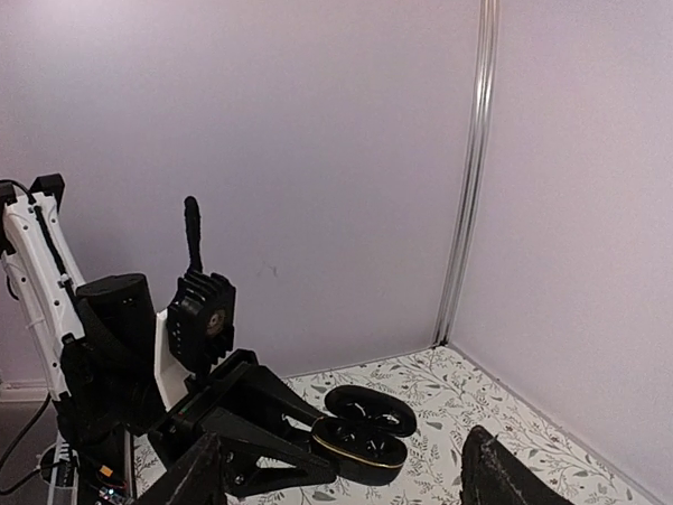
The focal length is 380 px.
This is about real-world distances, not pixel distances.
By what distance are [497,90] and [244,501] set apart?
2.922 feet

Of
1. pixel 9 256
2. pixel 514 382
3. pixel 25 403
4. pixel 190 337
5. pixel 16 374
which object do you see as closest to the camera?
pixel 190 337

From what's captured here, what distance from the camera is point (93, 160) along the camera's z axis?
0.510 m

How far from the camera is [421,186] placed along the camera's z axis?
787mm

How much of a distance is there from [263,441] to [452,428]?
0.523 m

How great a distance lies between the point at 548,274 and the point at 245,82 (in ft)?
2.126

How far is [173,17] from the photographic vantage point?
0.489 m

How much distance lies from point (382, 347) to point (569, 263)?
46.5 cm

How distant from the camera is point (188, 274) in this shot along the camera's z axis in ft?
0.624

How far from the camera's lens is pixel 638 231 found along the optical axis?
18.99 inches

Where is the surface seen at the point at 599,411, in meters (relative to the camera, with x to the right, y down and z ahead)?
(0.473, 0.286, 0.533)

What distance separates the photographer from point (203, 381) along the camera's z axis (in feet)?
0.727

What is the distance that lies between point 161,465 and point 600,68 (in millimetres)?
959

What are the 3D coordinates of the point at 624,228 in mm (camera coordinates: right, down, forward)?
(475, -39, 507)

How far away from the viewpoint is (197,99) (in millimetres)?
553

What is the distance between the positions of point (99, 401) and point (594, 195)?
0.748 meters

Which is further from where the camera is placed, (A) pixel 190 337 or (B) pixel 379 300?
(B) pixel 379 300

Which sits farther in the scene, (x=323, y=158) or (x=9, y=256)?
(x=323, y=158)

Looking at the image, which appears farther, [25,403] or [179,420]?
[25,403]

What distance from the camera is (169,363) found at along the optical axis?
0.670 feet

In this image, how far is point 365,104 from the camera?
677 mm

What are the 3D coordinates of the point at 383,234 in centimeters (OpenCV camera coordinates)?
(9.7, -3.7, 78.5)

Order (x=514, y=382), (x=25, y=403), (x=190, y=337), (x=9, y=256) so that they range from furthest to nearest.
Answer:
1. (x=514, y=382)
2. (x=25, y=403)
3. (x=9, y=256)
4. (x=190, y=337)
